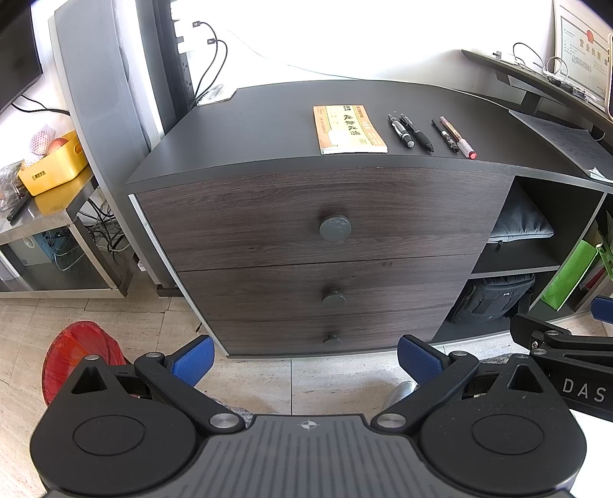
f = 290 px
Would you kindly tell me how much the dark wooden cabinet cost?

I can't tell from the photo.

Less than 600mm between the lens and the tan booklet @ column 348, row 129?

Yes.

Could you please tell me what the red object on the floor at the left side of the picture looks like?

It looks like a red plastic basket or bin.

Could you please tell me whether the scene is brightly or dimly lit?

The scene is brightly lit.

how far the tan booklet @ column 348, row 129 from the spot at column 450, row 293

444mm.

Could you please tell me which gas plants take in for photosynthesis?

Carbon dioxide.

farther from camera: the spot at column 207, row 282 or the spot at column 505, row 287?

The spot at column 505, row 287.

